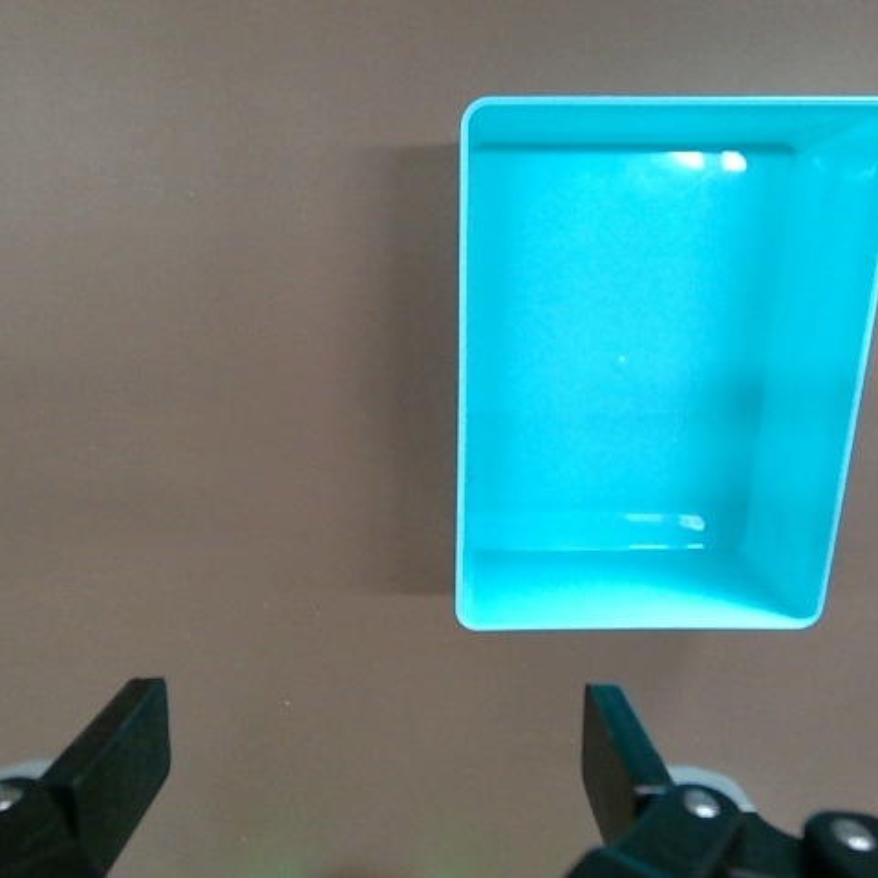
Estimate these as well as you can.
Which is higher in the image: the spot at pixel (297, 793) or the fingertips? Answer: the fingertips
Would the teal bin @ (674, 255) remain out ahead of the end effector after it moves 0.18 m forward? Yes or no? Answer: yes
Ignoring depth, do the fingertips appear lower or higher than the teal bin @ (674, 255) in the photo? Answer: lower
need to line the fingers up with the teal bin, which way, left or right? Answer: right
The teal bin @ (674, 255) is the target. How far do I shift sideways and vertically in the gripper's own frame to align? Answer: 0.187 m to the right; 0.152 m up
